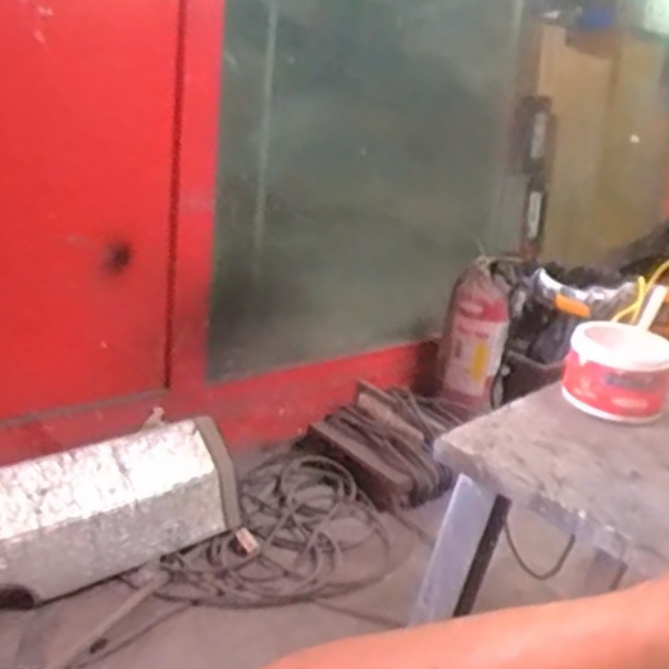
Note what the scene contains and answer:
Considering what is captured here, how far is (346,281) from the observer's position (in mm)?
1956

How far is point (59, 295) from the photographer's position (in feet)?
4.93

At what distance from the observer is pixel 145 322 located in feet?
5.34

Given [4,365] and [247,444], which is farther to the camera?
[247,444]

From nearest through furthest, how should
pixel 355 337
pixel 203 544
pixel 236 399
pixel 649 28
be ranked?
pixel 203 544, pixel 236 399, pixel 355 337, pixel 649 28

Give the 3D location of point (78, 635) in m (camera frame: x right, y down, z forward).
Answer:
(-0.432, 0.506, 1.342)

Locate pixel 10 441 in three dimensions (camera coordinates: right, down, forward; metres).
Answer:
(-0.591, 0.196, 1.415)

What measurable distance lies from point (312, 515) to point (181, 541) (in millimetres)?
299

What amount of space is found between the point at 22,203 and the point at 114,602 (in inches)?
29.14

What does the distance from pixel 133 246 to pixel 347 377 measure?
2.197 feet

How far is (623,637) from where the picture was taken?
305 mm

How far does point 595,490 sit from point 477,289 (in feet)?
4.01

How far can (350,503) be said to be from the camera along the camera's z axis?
1.73m

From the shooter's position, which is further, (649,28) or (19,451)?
(649,28)

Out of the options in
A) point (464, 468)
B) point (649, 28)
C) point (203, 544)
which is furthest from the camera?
point (649, 28)

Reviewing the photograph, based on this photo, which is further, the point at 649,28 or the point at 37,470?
the point at 649,28

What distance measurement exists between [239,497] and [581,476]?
953 mm

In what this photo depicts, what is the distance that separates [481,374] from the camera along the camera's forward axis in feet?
6.73

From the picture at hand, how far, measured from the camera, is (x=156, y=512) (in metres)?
1.47

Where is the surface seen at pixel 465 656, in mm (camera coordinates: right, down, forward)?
(54, 133, 346)

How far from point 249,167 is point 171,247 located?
254mm

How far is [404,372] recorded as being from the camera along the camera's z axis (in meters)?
2.07

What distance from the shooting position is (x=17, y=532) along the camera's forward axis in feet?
4.34
